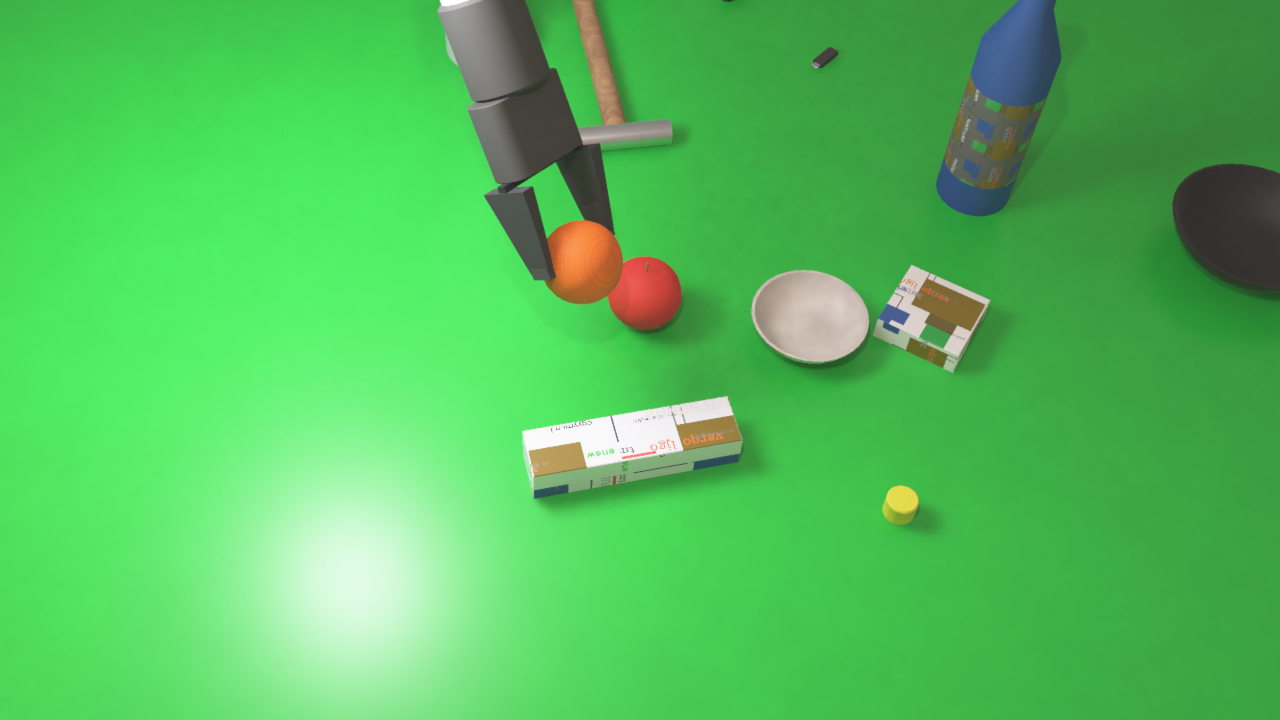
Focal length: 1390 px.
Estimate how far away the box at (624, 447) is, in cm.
120.8
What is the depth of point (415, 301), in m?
1.319
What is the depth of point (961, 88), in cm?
154.5
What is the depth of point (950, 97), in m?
1.535
